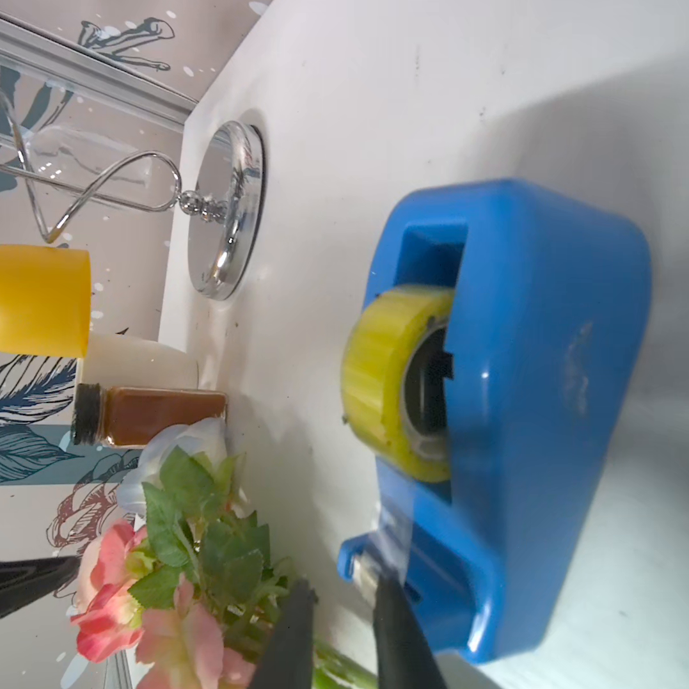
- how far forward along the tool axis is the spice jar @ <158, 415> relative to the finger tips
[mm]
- 209 mm
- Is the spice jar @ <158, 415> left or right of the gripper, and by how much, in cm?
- left by 14.3 cm
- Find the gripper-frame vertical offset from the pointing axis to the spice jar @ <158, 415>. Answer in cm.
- down by 9.6 cm
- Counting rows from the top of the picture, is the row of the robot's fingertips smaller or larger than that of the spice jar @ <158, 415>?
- larger
